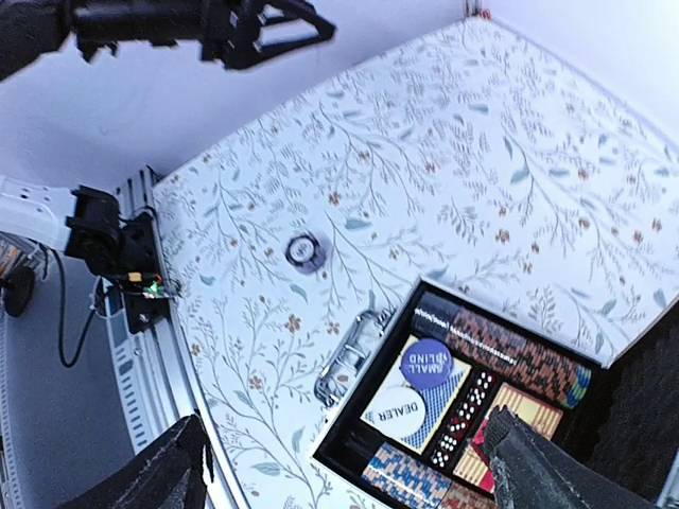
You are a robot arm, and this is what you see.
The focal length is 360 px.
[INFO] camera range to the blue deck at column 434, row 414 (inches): 11.3
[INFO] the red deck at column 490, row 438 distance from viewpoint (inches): 3.6
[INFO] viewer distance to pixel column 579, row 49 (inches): 17.8
